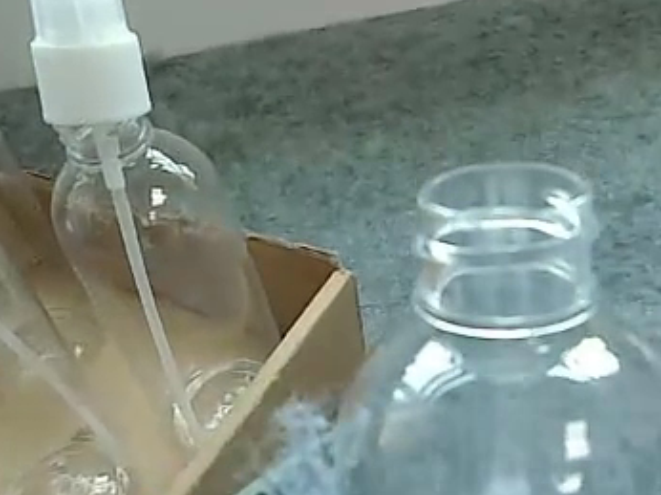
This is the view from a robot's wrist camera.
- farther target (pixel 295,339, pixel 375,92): pixel 375,92
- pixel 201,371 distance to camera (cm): 24.1
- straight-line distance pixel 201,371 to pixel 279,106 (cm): 17.8
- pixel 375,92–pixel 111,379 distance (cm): 17.9
